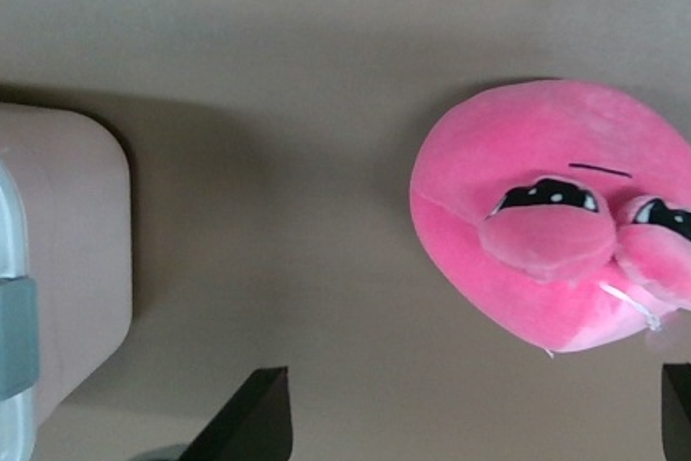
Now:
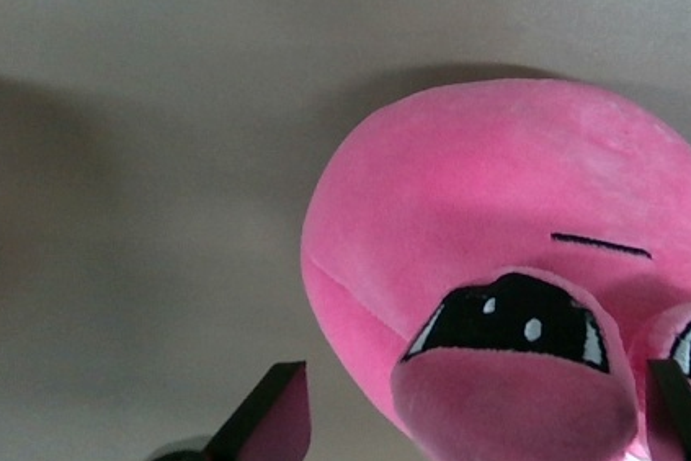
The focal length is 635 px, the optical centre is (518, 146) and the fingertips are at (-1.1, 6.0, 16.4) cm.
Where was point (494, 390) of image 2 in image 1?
[537, 221]
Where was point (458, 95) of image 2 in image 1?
[507, 91]
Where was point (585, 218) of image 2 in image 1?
[589, 155]
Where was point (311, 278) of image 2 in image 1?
[418, 208]
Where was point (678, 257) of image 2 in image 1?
[650, 178]
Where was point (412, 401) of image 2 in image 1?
[492, 232]
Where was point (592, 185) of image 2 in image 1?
[593, 137]
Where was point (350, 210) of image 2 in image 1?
[443, 160]
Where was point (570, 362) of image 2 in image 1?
[577, 207]
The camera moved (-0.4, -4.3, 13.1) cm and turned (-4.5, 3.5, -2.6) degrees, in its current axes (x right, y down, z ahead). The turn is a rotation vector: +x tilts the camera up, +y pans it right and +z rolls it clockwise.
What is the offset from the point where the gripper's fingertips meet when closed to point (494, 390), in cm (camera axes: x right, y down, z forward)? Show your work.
Same point in image 1: (537, 221)
Lens distortion: small
Without the rotation = (537, 221) rotated by (4.5, -3.5, 2.6) degrees = (496, 171)
Parallax in y = 171 - 390 = -219 px
Pixels from centre = 171 - 146 = 25 px
Depth = (focal length · move down - pixels from centre · move ahead) / parallax = (635 · (-4.3) - 25 · 13.1) / (-219) = (-2730.5 - 327.5) / (-219) = -3058 / (-219) = 14.0 cm
Right of the camera = (x - centre x) · depth / focal length = (494 - 518) · 14.0 / 635 = -0.5 cm
Down from the camera = (y - centre y) · depth / focal length = (390 - 146) · 14.0 / 635 = 5.4 cm
From the fingertips = (right, down, depth) - fingertips = (-0.5, 5.4, 14.0) - (-1.1, 6.0, 16.4) = (0.6, -0.6, -2.4) cm
Between the fingers? yes
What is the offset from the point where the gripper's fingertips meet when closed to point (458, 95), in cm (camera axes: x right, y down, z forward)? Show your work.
Same point in image 1: (507, 91)
Lens distortion: small
Without the rotation = (507, 91) rotated by (4.5, -3.5, 2.6) degrees = (471, 39)
Parallax in y = 39 - 95 = -56 px
Pixels from centre = 39 - 146 = -107 px
Depth = (focal length · move down - pixels from centre · move ahead) / parallax = (635 · (-4.3) - (-107) · 13.1) / (-56) = (-2730.5 - (-1401.7)) / (-56) = -1328.8 / (-56) = 23.7 cm
Right of the camera = (x - centre x) · depth / focal length = (458 - 518) · 23.7 / 635 = -2.2 cm
Down from the camera = (y - centre y) · depth / focal length = (95 - 146) · 23.7 / 635 = -1.9 cm
From the fingertips = (right, down, depth) - fingertips = (-2.2, -1.9, 23.7) - (-1.1, 6.0, 16.4) = (-1.1, -7.9, 7.3) cm
Between the fingers? no
